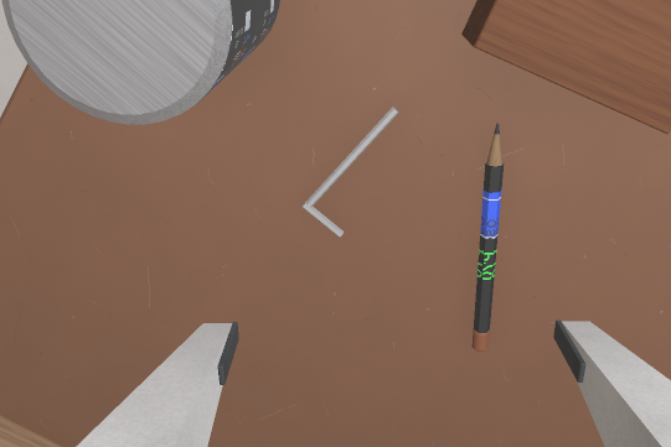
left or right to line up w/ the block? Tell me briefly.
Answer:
Looks like right.
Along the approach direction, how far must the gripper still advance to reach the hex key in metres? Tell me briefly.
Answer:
Around 0.184 meters to go.
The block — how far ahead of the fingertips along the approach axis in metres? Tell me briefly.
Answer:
0.140 meters ahead.
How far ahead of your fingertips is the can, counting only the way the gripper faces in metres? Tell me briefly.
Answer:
Still 0.064 meters.
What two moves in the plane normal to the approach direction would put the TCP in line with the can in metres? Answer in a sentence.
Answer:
Translate 0.073 meters to the left and 0.060 meters up.
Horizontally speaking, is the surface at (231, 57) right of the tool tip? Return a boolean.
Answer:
False
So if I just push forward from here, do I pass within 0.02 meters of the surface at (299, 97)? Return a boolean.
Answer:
False
